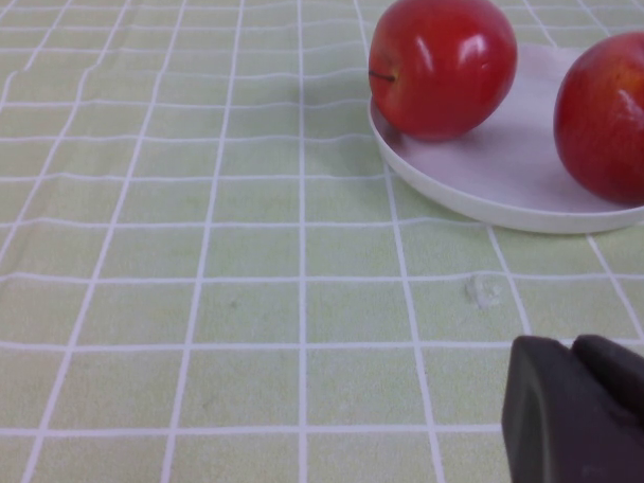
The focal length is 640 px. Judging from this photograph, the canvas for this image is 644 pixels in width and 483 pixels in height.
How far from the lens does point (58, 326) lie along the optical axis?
0.891ft

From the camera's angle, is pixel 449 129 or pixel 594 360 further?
pixel 449 129

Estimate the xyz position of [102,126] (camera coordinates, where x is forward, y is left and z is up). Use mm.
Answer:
(391, 133, 69)

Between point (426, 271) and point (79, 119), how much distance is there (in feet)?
0.775

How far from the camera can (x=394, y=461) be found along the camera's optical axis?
0.228 m

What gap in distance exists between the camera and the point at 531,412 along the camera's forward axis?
0.087 m

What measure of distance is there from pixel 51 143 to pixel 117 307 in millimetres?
145

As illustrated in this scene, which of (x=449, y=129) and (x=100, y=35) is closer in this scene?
(x=449, y=129)

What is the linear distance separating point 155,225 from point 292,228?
0.069 metres

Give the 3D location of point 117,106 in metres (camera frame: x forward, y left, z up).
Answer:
(0.408, 0.129, 0.085)

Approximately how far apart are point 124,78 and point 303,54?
0.413 feet

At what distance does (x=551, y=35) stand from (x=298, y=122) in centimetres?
23.0

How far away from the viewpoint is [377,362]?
261 mm

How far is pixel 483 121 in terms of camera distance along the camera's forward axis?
1.180ft

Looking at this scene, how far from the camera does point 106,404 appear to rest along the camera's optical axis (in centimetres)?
24.4

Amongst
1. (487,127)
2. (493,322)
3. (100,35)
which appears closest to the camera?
(493,322)

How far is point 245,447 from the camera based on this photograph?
0.231 meters

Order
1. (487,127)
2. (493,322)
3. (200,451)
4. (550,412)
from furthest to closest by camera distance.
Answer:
(487,127), (493,322), (200,451), (550,412)

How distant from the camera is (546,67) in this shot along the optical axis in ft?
1.446

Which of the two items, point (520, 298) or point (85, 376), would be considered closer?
point (85, 376)

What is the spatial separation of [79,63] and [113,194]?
0.160 m

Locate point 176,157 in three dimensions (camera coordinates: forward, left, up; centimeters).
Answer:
(36.8, 8.3, 4.8)

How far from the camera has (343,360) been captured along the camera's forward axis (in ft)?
0.857
